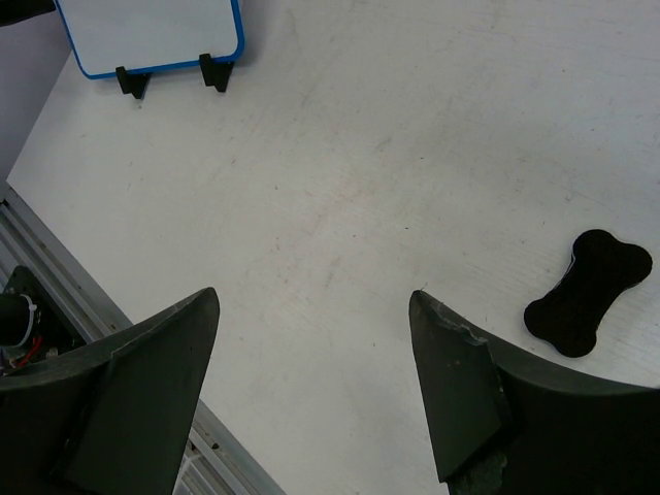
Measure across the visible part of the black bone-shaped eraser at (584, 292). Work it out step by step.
Actual size ≈ 6.8 cm
Edges: (549, 342), (622, 242)
Apparent size = √((622 - 549)² + (342 - 242)²) = 124 px
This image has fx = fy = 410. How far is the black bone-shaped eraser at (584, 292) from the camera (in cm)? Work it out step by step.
Depth = focal length · actual size / apparent size = 410 · 6.8 / 124 = 22.5 cm
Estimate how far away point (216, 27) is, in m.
0.397
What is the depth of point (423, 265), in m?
0.294
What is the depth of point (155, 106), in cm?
49.8
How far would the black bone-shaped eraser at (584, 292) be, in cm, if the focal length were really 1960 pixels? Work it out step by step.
Depth = focal length · actual size / apparent size = 1960 · 6.8 / 124 = 107.5 cm
